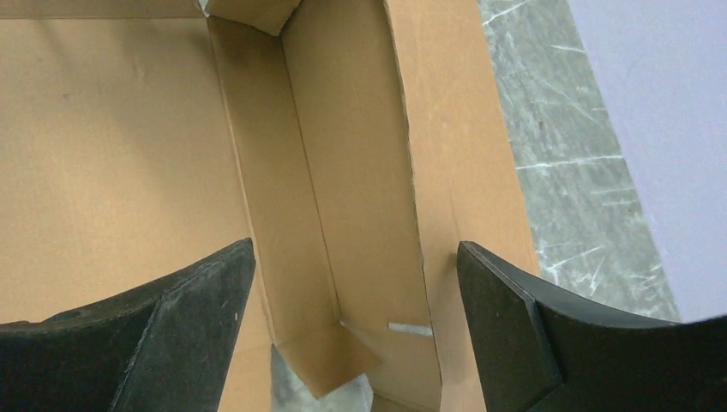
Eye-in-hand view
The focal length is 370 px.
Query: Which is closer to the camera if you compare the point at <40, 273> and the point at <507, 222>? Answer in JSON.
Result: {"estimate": "point at <507, 222>"}
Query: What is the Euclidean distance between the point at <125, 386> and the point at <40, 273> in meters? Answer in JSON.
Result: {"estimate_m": 0.226}
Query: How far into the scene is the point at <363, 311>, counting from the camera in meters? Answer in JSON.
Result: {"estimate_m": 0.267}
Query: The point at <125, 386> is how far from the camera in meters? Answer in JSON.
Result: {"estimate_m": 0.071}
